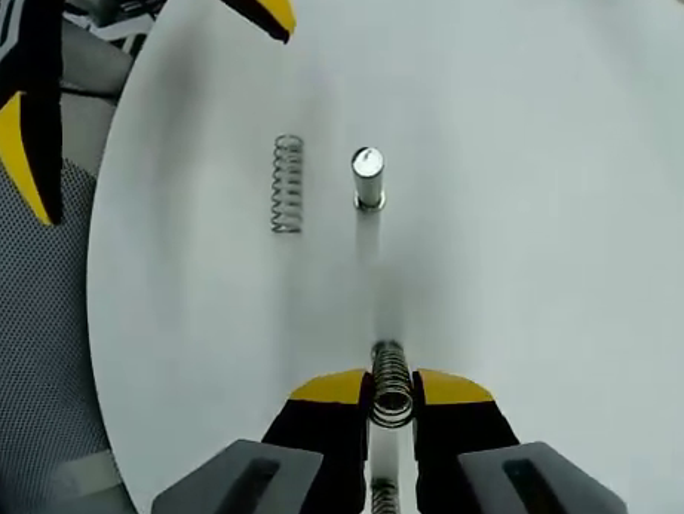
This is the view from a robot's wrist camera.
[INFO] camera distance difference the surface at (442, 170) vs the spring at (392, 384) (m): 0.05
[INFO] the surface at (171, 385) camera depth (m): 0.16
[INFO] the surface at (500, 39) camera distance (m): 0.16
[INFO] the surface at (389, 77) depth (from camera) (m): 0.17
